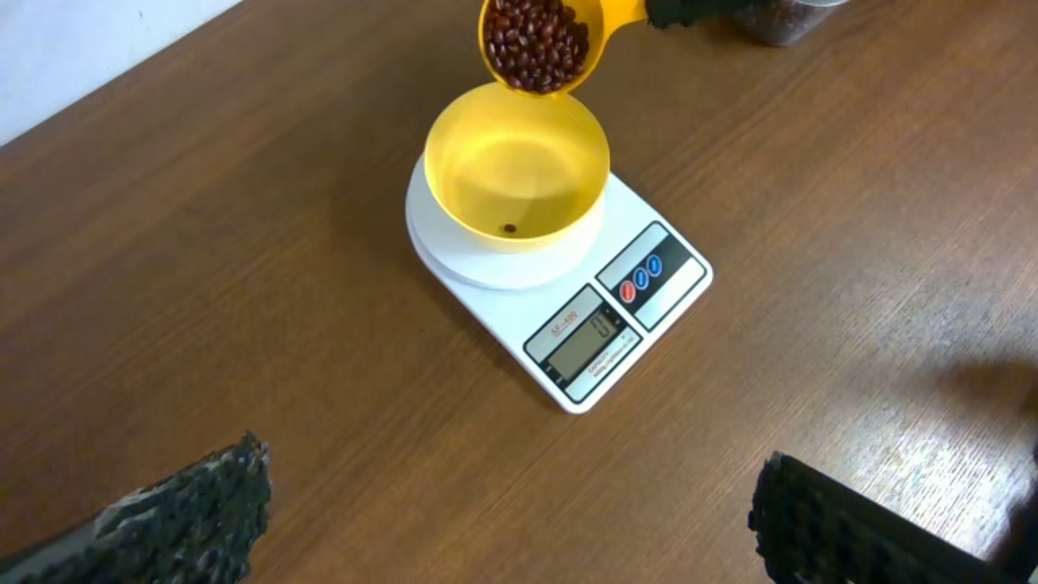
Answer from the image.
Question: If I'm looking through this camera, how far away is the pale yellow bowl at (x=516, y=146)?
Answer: Looking through the camera, the pale yellow bowl at (x=516, y=146) is about 38.9 centimeters away.

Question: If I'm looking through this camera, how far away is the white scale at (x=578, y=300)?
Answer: Looking through the camera, the white scale at (x=578, y=300) is about 37.4 centimeters away.

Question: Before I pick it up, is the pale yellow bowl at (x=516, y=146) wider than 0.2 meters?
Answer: Nope

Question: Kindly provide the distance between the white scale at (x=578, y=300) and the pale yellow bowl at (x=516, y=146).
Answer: Measured in 3D, the distance from the white scale at (x=578, y=300) to the pale yellow bowl at (x=516, y=146) is 12.2 centimeters.

